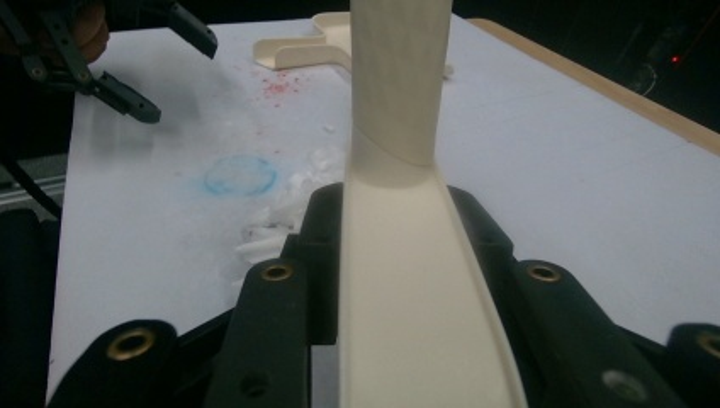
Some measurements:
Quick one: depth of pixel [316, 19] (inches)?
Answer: approx. 17.3 in
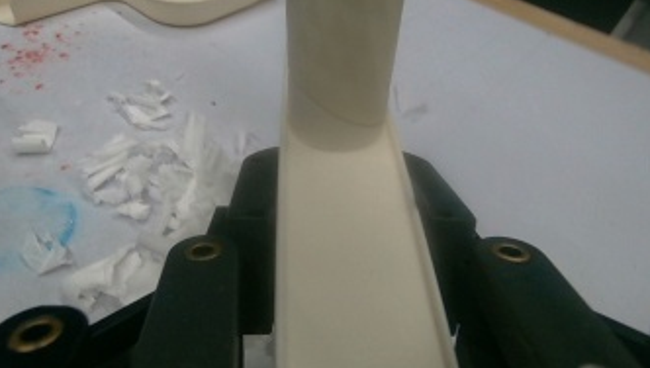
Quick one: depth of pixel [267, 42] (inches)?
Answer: approx. 11.4 in
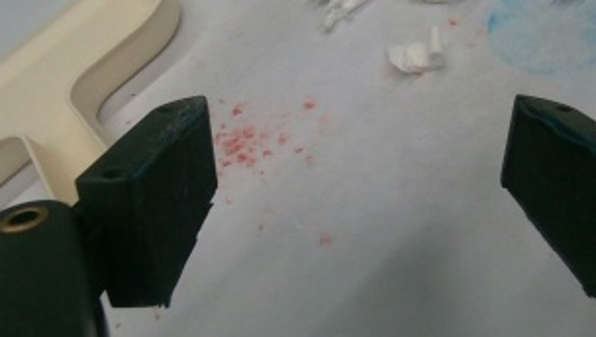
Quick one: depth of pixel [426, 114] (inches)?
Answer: approx. 5.9 in
